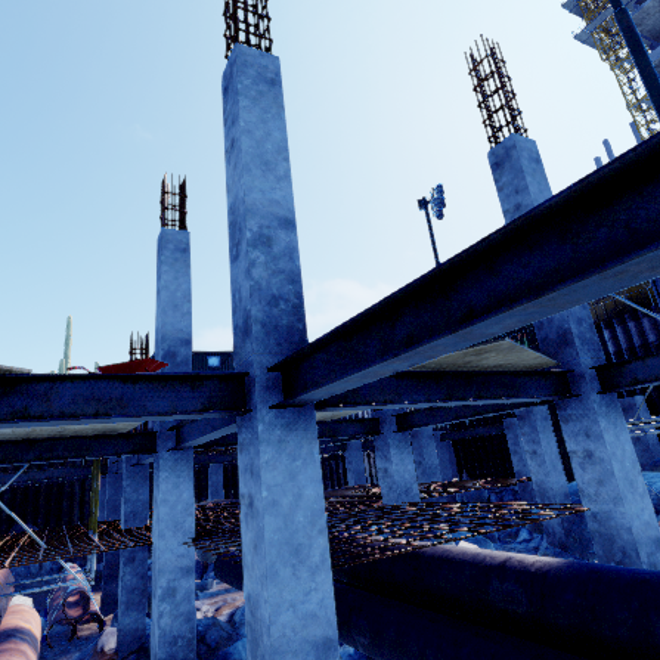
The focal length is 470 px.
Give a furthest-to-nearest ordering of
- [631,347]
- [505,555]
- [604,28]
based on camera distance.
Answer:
1. [604,28]
2. [631,347]
3. [505,555]

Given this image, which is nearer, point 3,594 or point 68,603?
point 3,594

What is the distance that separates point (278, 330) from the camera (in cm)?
478

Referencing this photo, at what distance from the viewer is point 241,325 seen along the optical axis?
194 inches

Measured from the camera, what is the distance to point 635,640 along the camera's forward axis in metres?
3.83

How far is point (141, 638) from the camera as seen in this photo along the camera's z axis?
11959 millimetres

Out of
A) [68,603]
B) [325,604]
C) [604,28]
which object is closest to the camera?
[325,604]

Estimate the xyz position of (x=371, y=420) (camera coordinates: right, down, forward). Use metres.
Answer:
(0.94, 2.04, 11.25)

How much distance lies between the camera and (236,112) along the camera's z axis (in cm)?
542

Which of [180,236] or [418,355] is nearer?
[418,355]

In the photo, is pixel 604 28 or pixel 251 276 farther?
pixel 604 28

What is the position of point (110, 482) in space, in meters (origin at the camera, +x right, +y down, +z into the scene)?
(-7.74, 5.24, 16.88)

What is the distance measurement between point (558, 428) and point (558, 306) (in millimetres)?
21469

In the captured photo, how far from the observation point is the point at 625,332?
18.7 metres

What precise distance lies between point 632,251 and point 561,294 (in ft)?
0.97

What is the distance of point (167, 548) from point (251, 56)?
25.5ft

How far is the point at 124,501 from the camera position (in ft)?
41.1

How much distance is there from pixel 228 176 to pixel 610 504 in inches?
261

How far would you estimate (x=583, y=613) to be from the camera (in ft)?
13.7

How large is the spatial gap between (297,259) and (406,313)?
242 cm

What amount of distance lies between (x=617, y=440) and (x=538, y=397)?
141 cm

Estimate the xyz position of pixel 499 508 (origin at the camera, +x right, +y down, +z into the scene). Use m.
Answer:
(2.67, 2.78, 7.81)

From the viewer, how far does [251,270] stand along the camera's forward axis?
482 cm
